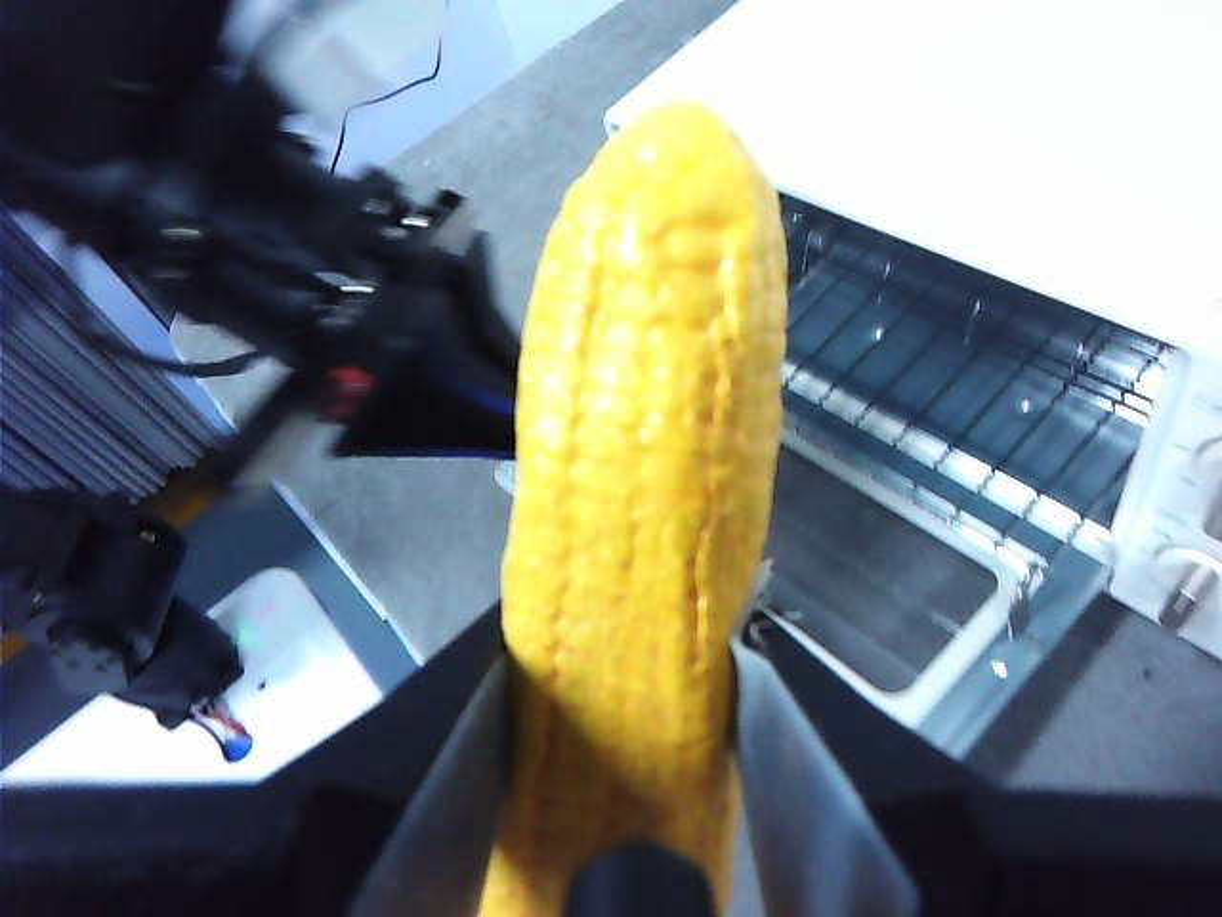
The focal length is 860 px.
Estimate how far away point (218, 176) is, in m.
0.244
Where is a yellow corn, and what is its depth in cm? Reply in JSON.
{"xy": [650, 423], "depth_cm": 10.1}
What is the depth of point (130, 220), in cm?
24.2
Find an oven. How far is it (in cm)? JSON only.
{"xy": [993, 155], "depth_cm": 36.1}
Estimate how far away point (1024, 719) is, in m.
0.419
